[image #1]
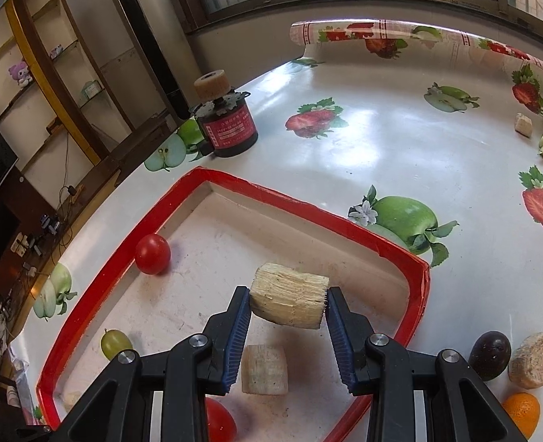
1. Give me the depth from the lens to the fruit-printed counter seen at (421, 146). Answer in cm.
19.9
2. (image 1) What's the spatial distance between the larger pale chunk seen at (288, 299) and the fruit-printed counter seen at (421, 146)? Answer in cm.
19.4
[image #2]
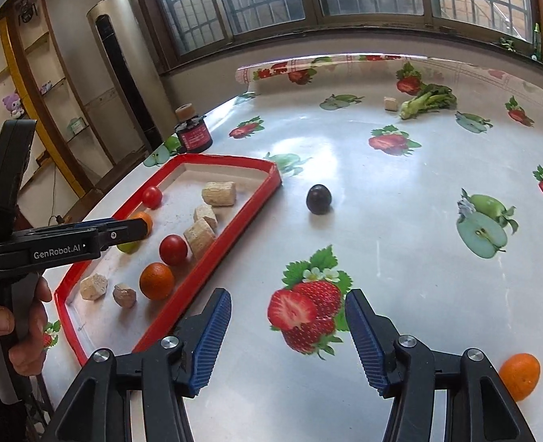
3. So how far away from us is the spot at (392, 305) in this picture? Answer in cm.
16.3
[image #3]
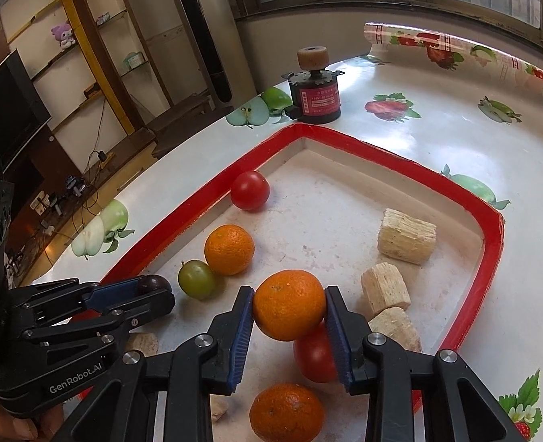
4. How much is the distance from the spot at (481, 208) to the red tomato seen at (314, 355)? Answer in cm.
14.6
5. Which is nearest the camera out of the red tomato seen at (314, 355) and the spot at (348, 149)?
red tomato seen at (314, 355)
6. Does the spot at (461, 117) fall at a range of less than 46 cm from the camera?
Yes.
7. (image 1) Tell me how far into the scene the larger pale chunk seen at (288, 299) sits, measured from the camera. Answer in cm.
11.2
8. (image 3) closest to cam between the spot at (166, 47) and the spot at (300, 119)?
spot at (300, 119)
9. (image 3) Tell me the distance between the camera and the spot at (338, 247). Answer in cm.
16.8
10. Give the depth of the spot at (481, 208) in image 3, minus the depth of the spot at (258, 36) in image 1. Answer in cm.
-111.0
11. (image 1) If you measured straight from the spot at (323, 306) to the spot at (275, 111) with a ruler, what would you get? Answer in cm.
27.2
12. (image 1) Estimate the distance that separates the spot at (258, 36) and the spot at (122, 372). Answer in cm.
167.9
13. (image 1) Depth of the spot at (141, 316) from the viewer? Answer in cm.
17.1
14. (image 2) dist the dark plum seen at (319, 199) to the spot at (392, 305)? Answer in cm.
12.0
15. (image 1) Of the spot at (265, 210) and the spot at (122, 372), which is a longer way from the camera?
spot at (265, 210)
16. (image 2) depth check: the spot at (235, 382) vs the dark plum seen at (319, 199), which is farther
dark plum seen at (319, 199)
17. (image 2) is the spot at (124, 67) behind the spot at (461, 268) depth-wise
Yes.
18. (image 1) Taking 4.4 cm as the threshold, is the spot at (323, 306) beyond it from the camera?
Yes.
